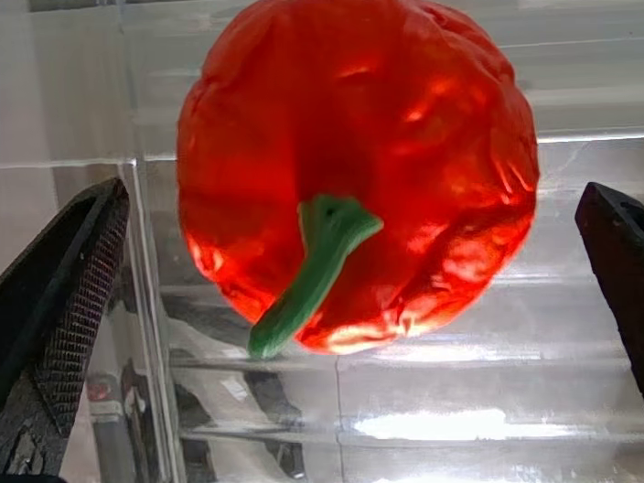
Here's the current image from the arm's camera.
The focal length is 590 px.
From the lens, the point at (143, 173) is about 21.3 cm away.
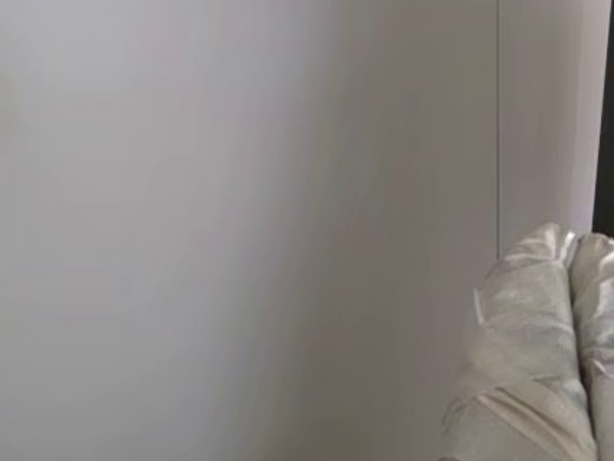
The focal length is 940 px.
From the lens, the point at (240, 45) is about 32.0 cm away.
